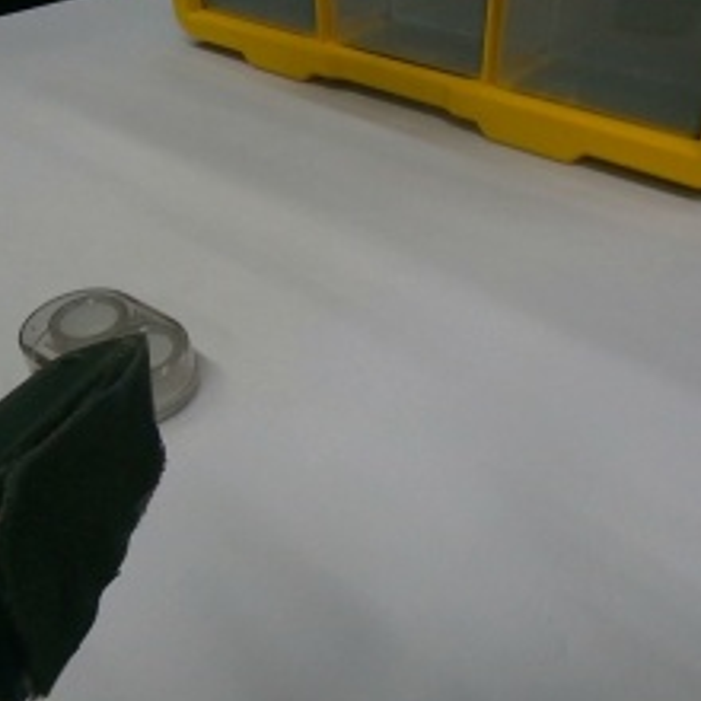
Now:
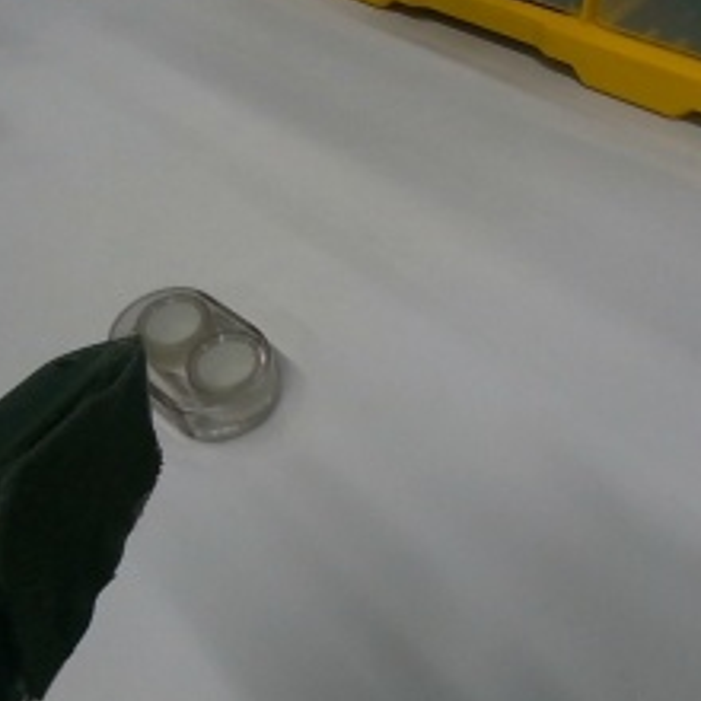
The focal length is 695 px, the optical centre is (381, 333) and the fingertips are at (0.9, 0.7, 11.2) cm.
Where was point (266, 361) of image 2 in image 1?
[185, 353]
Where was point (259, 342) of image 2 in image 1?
[179, 335]
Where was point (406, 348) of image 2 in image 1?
[328, 345]
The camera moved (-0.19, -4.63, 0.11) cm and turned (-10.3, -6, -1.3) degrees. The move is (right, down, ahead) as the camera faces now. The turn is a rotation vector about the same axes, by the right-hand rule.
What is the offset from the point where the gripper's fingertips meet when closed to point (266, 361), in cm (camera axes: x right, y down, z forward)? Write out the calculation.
Same point in image 1: (185, 353)
Lens distortion: small
Without the rotation = (185, 353) rotated by (10.3, 6, 1.3) degrees = (261, 225)
Shift in y = 225 - 361 = -136 px
Pixels from centre = 225 - 333 = -108 px
Depth = (focal length * move down - pixels from centre * move ahead) / shift = (695 * (-4.63) - (-108) * 0.11) / (-136) = (-3217.85 - (-11.88)) / (-136) = -3205.97 / (-136) = 23.6 cm
Right of the camera = (x - centre x) * depth / focal length = (266 - 381) * 23.6 / 695 = -3.9 cm
Down from the camera = (y - centre y) * depth / focal length = (361 - 333) * 23.6 / 695 = 1.0 cm
Offset = (right, down, depth) - fingertips = (-3.9, 1.0, 23.6) - (0.9, 0.7, 11.2) = (-4.8, 0.3, 12.4) cm
Would closing now pinch that exact spot? no
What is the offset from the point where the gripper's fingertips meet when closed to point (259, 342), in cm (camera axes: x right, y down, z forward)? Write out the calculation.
Same point in image 1: (179, 335)
Lens distortion: small
Without the rotation = (179, 335) rotated by (10.3, 6, 1.3) degrees = (255, 206)
Shift in y = 206 - 342 = -136 px
Pixels from centre = 206 - 333 = -127 px
Depth = (focal length * move down - pixels from centre * move ahead) / shift = (695 * (-4.63) - (-127) * 0.11) / (-136) = (-3217.85 - (-13.97)) / (-136) = -3203.88 / (-136) = 23.6 cm
Right of the camera = (x - centre x) * depth / focal length = (259 - 381) * 23.6 / 695 = -4.1 cm
Down from the camera = (y - centre y) * depth / focal length = (342 - 333) * 23.6 / 695 = 0.3 cm
Offset = (right, down, depth) - fingertips = (-4.1, 0.3, 23.6) - (0.9, 0.7, 11.2) = (-5.0, -0.4, 12.4) cm
Would closing now pinch that exact spot? no
